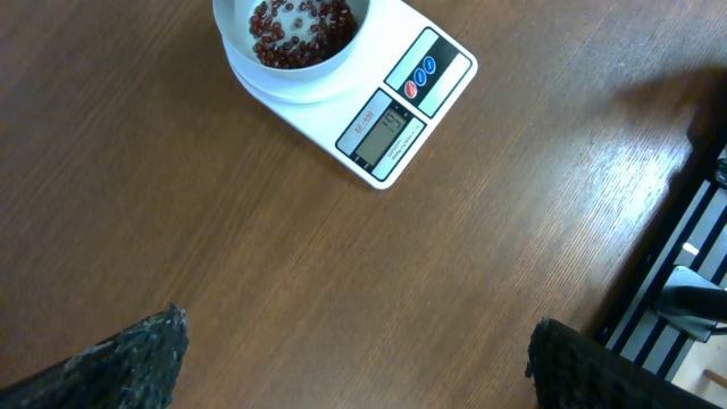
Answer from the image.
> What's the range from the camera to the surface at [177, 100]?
About 36.0 centimetres.
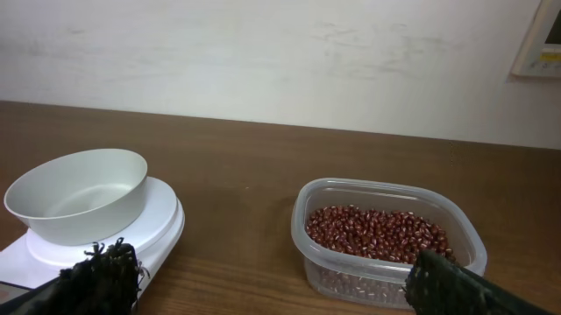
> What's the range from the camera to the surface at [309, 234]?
About 27.9 centimetres.
